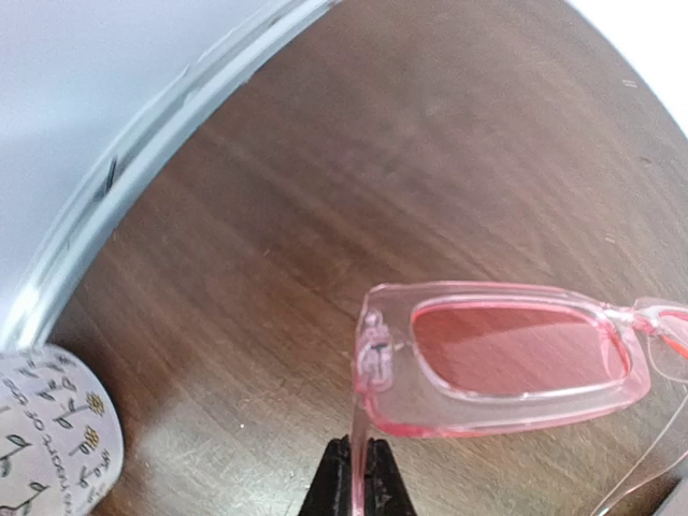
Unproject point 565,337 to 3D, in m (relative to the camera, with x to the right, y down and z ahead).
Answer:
(0.129, 0.041, 0.191)

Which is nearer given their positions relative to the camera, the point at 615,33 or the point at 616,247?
the point at 616,247

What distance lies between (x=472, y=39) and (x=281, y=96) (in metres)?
0.134

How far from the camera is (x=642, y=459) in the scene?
0.197 metres

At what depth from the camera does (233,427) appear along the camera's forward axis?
15.8cm

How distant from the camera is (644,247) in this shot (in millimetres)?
208

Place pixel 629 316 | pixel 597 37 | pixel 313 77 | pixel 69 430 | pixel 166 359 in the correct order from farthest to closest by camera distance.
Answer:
pixel 597 37, pixel 629 316, pixel 313 77, pixel 166 359, pixel 69 430

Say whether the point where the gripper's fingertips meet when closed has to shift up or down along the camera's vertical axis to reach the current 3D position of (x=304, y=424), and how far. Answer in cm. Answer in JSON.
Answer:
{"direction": "down", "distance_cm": 2.2}

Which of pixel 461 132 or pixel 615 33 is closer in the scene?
pixel 461 132

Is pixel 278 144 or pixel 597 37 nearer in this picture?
pixel 278 144

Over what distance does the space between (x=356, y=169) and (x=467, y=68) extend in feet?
0.340

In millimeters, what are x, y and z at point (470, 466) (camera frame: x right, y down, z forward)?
(65, 110, 175)

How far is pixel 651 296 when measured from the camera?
20.6cm

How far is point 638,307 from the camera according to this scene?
0.203m

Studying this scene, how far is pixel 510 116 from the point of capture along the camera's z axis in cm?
19.6

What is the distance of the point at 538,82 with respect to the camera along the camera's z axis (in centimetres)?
20.4

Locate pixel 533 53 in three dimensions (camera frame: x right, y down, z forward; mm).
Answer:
(130, -155, 206)

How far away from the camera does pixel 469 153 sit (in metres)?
0.189

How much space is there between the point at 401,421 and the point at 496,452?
0.207ft

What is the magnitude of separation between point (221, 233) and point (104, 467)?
12.6 centimetres

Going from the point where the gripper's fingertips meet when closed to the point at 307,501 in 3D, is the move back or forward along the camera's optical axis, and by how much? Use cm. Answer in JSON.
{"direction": "back", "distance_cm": 3.0}

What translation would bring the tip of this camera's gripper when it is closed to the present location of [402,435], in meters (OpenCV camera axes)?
(0.024, 0.032, 0.078)

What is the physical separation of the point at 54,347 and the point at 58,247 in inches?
3.66

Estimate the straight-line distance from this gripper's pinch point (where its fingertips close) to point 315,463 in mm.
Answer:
85

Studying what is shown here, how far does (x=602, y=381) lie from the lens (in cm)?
19.5

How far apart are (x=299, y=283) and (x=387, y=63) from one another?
135 millimetres

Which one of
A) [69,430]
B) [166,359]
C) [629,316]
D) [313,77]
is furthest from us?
[629,316]
